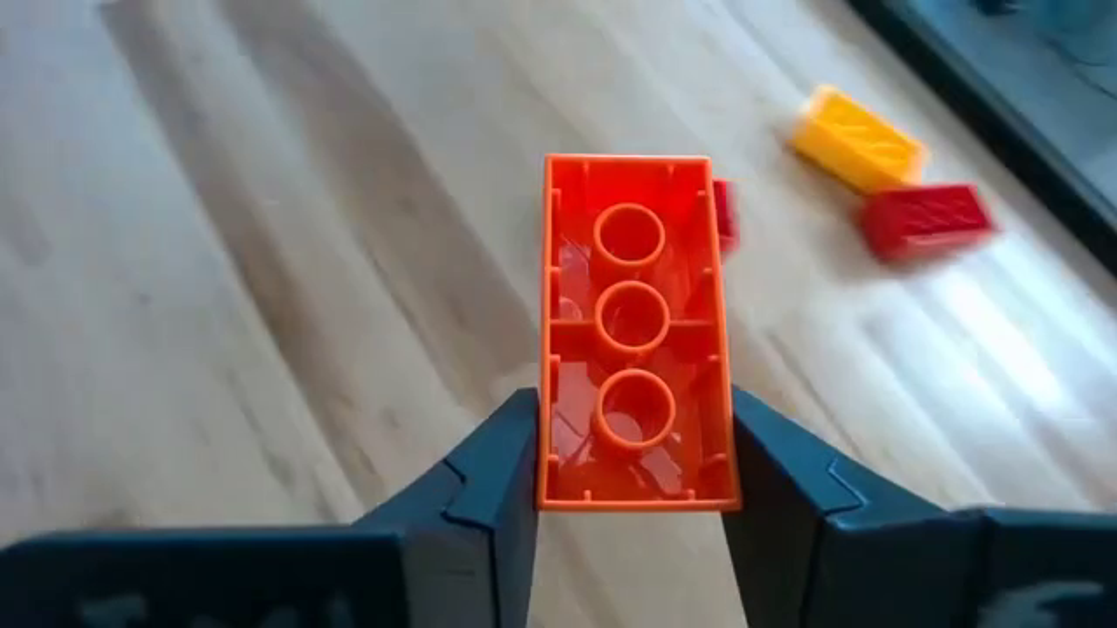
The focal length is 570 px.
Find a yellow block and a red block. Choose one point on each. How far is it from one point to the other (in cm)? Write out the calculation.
Yellow block: at (856, 145), depth: about 29.5 cm
Red block: at (920, 220), depth: about 28.5 cm
Offset in the image plane: about 5.0 cm
Depth offset = 29.5 - 28.5 = 1.0 cm
Straight-line distance = sqrt(offset in the image plane^2 + depth offset^2) = sqrt(5.0^2 + 1.0^2) = 5.1 cm
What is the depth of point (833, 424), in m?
0.247
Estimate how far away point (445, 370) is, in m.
0.214
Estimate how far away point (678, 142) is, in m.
0.296
